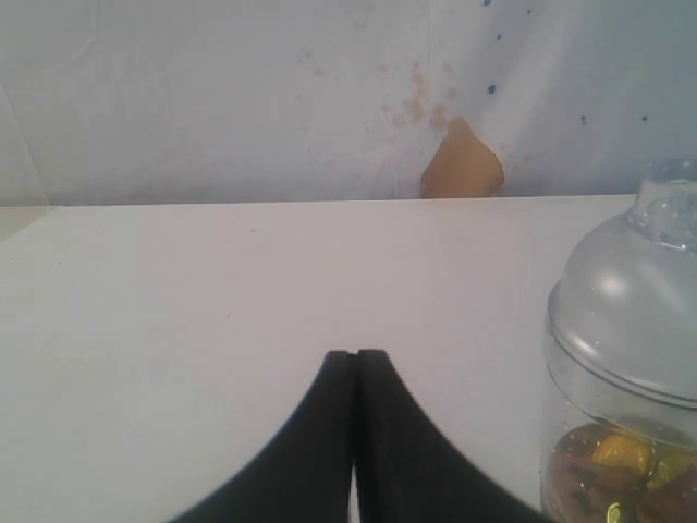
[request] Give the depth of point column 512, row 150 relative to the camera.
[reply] 0.612 meters
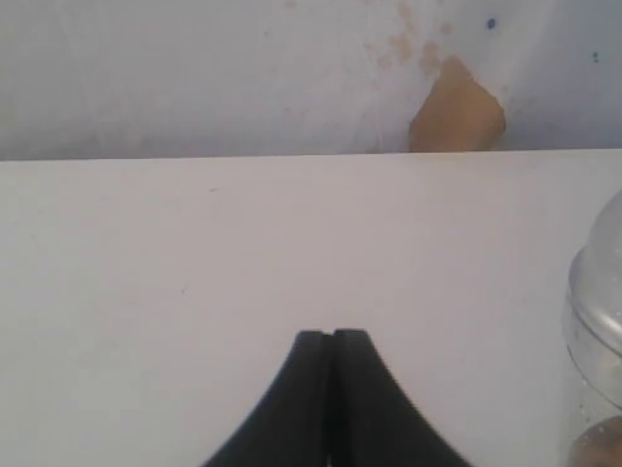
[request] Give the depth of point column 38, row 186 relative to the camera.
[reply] 0.601 meters
